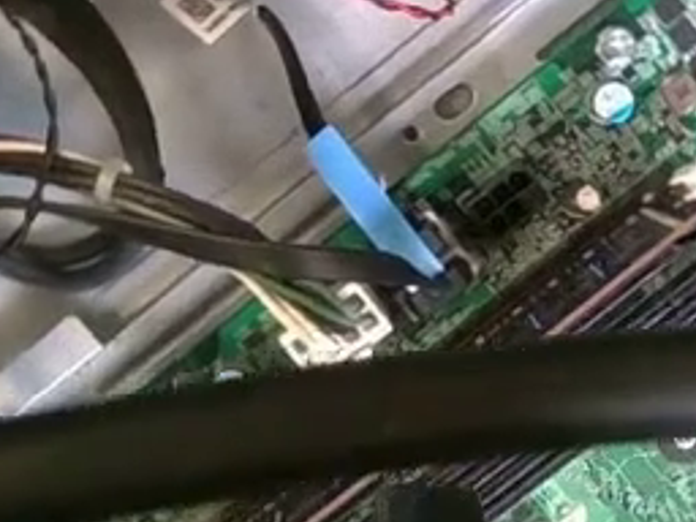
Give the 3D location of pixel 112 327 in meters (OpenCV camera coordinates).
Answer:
(-0.052, 0.014, 0.237)

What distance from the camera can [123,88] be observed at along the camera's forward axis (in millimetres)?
196

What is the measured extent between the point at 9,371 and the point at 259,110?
0.257ft

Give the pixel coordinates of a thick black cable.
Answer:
[352,406]

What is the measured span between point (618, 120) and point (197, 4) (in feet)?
0.283

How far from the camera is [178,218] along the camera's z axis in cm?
16.9

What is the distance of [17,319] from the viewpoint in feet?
0.789

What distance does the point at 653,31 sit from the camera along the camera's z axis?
21.7 cm

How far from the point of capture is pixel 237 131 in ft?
0.763

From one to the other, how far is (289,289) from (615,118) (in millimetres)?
78

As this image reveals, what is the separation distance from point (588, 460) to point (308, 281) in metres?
0.085

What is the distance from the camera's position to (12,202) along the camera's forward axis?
0.167 metres

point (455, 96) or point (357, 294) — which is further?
point (455, 96)

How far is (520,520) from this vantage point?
23.3cm

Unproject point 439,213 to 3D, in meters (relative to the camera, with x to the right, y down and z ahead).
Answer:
(0.019, -0.010, 0.222)

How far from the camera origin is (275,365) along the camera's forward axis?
22.7 centimetres
